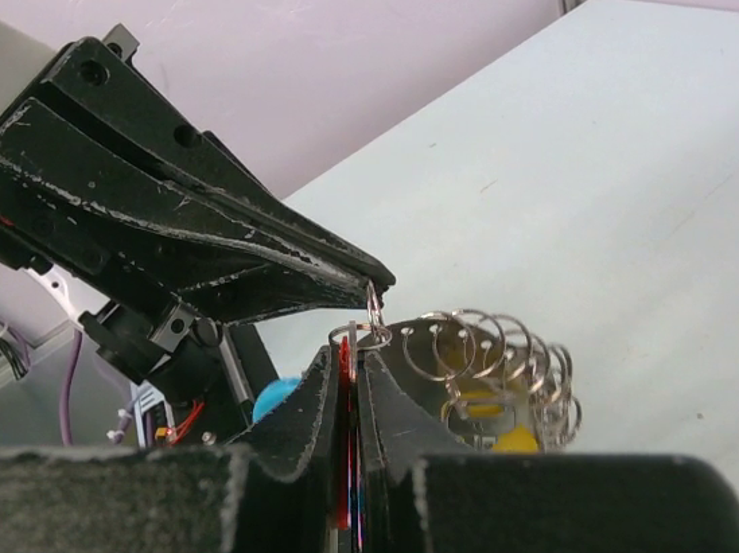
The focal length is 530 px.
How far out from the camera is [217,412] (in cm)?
51.7

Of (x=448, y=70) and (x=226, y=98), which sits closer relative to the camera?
(x=226, y=98)

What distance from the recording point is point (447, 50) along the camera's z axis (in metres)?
0.827

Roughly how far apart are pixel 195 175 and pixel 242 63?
0.613m

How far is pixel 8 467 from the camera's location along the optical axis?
1.30 inches

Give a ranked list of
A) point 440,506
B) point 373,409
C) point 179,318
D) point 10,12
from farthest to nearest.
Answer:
point 10,12 → point 179,318 → point 373,409 → point 440,506

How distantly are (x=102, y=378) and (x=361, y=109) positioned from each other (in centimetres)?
52.9

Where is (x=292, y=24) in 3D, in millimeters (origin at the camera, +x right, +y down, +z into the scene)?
(-103, -337, 713)

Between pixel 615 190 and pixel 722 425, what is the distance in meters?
0.260

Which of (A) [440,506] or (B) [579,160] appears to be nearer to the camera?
(A) [440,506]

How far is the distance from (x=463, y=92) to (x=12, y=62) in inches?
27.52

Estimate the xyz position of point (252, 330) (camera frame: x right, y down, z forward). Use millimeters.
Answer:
(-134, 62, 595)

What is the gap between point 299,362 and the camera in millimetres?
530

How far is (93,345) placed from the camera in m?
0.701

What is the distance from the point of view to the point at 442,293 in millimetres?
519

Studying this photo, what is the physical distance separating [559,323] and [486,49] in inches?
22.61

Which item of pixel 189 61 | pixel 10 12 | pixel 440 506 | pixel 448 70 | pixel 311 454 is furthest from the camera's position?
pixel 448 70

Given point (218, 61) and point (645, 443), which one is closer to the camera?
point (645, 443)

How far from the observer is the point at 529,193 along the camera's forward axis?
0.574 metres

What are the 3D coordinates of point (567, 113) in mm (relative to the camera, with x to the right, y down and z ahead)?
(239, -197, 649)

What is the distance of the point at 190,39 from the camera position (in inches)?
26.35

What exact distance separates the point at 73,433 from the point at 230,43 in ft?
1.716

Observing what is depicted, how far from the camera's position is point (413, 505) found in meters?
0.033
